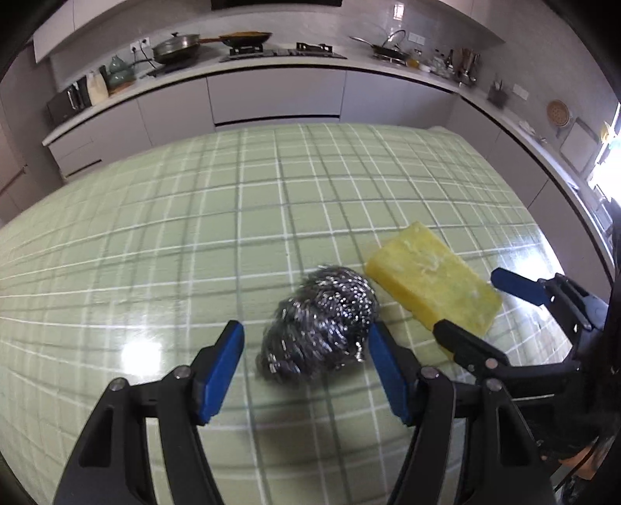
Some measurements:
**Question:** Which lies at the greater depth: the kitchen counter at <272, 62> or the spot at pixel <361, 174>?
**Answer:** kitchen counter at <272, 62>

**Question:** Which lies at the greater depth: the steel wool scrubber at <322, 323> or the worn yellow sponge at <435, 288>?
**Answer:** worn yellow sponge

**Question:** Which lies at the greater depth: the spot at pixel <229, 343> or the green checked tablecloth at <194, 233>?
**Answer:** green checked tablecloth at <194, 233>

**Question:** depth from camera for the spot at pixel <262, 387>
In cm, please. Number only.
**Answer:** 12.6

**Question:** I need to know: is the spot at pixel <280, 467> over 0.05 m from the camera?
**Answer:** yes

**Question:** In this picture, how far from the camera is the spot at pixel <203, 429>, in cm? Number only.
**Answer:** 10.8

